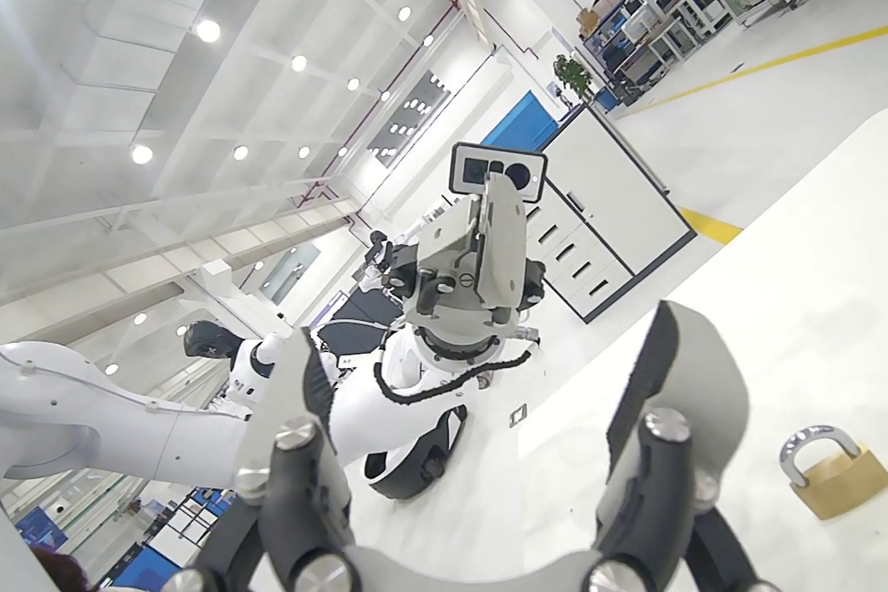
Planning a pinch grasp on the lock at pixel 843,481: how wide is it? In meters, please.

It measures about 0.042 meters.

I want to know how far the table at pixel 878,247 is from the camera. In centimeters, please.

Roughly 31.0 centimeters from the viewpoint.

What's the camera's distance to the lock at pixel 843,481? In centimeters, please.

Somewhere near 20.5 centimeters.

